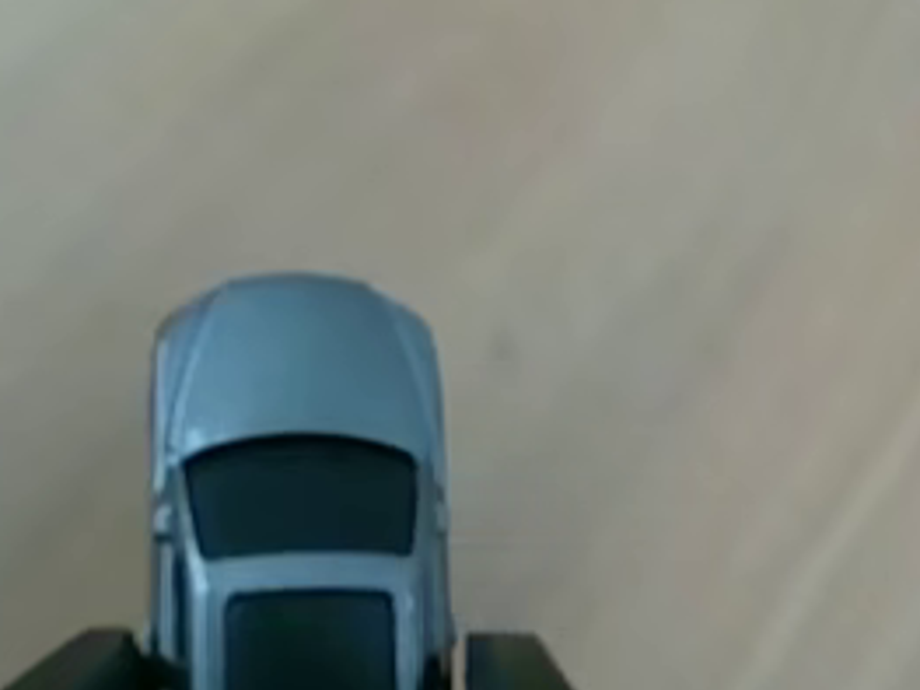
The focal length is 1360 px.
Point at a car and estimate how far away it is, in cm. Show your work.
Position in the image: (302, 520)
Opposite edges: (155, 670), (453, 670)
Apparent size = 453 - 155 = 298 px
True size ≈ 2.4 cm
Depth = focal length × true size / apparent size = 1360 × 2.4 / 298 = 11.0 cm
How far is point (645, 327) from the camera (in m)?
0.191
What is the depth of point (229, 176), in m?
0.182
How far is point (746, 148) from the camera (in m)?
0.206
